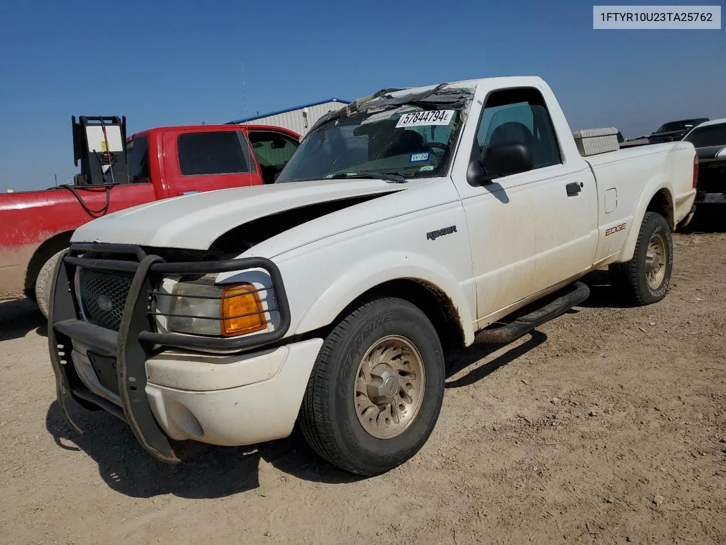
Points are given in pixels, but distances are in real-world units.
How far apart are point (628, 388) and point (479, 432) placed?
110 centimetres

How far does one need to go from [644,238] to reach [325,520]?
3761 mm

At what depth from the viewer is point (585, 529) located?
2.25 meters

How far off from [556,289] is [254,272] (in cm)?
258

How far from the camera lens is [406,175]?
3316 mm

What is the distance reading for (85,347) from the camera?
2.67 m

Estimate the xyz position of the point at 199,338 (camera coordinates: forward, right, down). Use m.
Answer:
(2.20, -0.66, 0.26)

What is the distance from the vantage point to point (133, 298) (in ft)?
7.42

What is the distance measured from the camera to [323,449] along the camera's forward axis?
251 cm

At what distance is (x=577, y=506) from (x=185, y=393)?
174cm

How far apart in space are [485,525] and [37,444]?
2.82m

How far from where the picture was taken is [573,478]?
2.58 meters

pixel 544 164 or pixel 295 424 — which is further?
pixel 544 164

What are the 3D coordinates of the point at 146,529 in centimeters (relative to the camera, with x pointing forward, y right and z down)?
(252, -100, 118)

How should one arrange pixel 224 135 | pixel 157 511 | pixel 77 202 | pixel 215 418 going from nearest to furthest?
pixel 215 418, pixel 157 511, pixel 77 202, pixel 224 135

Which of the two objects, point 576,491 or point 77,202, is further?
point 77,202

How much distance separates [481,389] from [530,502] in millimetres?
1250

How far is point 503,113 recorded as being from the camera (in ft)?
12.5

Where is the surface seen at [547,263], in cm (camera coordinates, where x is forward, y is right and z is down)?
(367, 123, -6)

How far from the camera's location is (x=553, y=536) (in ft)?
7.32

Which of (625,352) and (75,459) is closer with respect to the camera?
(75,459)

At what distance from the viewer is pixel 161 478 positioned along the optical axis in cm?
295

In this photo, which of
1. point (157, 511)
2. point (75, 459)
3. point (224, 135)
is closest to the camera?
point (157, 511)
